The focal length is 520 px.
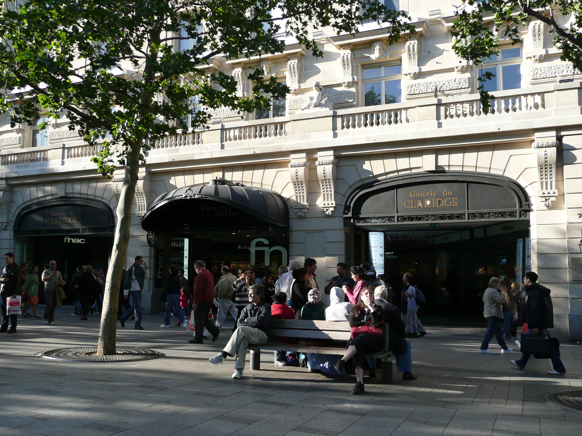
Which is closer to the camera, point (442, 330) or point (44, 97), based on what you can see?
point (44, 97)

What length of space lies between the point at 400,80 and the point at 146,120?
33.1 feet

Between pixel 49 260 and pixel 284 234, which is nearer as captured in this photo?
pixel 284 234

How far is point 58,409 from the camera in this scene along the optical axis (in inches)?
220

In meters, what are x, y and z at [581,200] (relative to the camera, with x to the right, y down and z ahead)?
(7.34, -0.43, 13.11)

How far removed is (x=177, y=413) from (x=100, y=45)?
9252 millimetres

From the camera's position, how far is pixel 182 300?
14406mm

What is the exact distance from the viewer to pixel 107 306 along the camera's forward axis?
951 cm

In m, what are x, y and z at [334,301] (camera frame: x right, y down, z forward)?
(0.68, 1.32, 8.21)

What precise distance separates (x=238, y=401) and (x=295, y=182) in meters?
10.6

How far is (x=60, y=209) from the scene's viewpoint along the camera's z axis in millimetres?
20756

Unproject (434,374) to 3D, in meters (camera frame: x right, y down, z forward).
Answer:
(2.23, 2.44, 8.09)

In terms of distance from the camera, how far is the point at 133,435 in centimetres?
476

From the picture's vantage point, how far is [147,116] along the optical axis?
30.3 feet

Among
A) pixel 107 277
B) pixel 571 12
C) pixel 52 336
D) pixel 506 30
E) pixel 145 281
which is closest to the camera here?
pixel 506 30

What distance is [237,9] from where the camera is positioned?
413 inches

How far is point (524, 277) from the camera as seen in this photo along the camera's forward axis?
12144 mm

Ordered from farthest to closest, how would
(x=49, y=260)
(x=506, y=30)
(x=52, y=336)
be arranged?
(x=49, y=260) > (x=52, y=336) > (x=506, y=30)

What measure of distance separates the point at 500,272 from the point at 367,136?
6353mm

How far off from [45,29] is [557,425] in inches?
365

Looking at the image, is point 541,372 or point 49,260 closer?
point 541,372

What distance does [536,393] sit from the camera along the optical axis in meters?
6.87

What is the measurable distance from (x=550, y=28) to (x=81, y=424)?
15.4 metres
